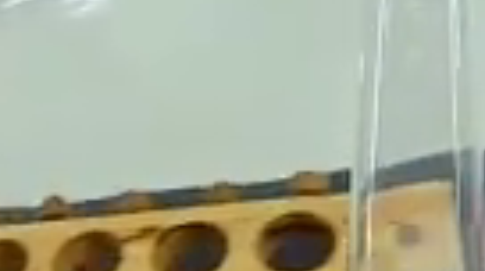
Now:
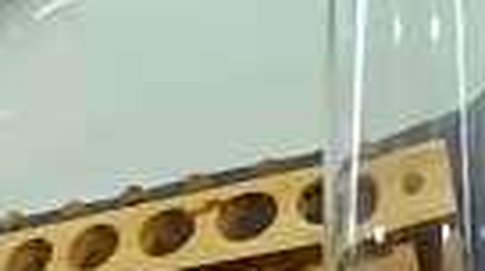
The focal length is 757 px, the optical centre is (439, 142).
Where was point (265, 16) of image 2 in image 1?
[232, 35]
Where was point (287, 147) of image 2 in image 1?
[247, 173]
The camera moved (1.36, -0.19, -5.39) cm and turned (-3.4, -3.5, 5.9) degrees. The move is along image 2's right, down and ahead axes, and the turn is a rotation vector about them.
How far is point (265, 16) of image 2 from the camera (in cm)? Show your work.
Match in image 1: (232, 35)
Lens distortion: too large to triangulate
Estimated depth ≈ 211.1 cm
